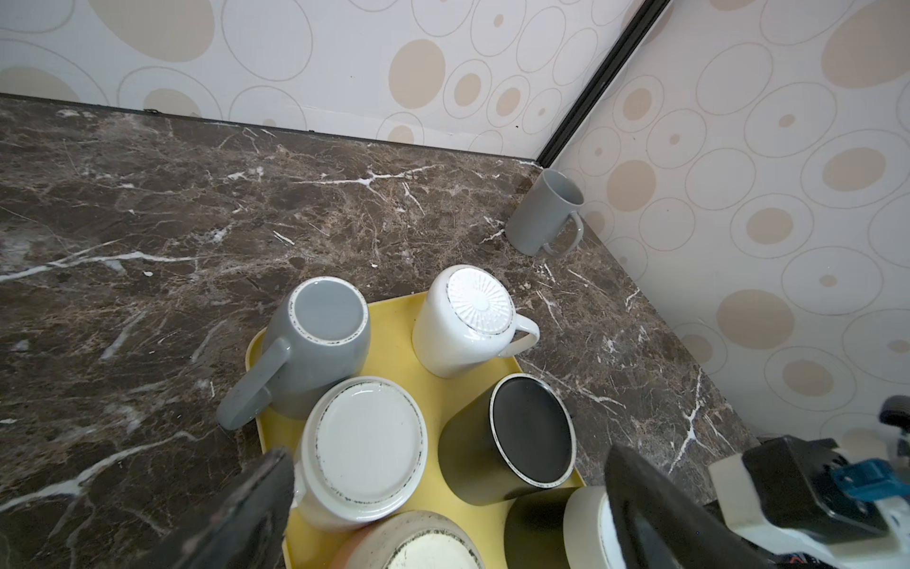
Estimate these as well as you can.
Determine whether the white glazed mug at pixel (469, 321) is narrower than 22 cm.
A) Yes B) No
A)
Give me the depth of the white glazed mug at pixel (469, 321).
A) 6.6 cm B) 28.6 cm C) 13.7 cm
B)
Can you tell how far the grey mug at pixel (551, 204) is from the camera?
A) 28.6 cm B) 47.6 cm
B)
